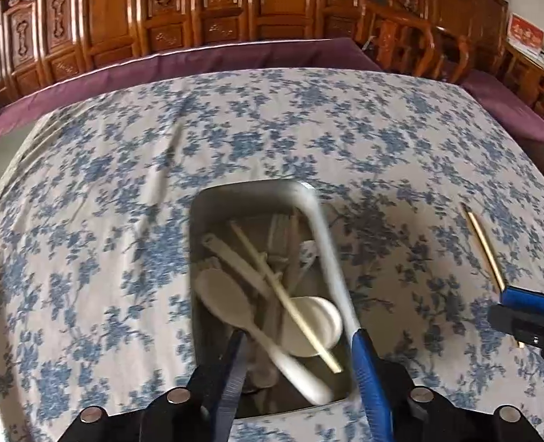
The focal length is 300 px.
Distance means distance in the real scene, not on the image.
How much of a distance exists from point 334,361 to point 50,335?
29.1 centimetres

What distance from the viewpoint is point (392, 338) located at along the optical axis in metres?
0.252

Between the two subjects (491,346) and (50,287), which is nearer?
(491,346)

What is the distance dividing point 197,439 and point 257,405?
0.170 meters

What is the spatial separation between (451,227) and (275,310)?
9.96 inches

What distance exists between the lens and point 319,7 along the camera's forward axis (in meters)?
1.016

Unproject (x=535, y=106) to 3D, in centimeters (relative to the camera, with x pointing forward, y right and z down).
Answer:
(94.8, 119.7, -60.5)

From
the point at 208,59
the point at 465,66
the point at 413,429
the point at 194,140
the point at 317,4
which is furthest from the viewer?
the point at 317,4

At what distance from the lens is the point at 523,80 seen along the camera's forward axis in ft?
3.239

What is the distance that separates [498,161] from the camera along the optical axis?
448mm

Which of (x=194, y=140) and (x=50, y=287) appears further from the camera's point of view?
(x=194, y=140)

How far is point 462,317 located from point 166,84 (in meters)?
0.659

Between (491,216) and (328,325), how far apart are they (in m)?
0.312

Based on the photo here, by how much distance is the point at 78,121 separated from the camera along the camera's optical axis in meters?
0.503

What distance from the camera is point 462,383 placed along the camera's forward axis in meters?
0.217

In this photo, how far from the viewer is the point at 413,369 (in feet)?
0.757

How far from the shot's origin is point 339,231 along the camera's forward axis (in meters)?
0.331

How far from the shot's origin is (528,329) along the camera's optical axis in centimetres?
12.1

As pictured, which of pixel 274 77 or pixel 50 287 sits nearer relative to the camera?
pixel 50 287

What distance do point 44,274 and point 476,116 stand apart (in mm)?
842

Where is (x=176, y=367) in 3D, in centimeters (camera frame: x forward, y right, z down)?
(23.5, -8.7, 12.5)

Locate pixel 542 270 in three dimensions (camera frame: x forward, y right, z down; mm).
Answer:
(298, 378, 55)

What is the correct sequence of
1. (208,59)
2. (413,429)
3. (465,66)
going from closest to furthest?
(413,429)
(465,66)
(208,59)
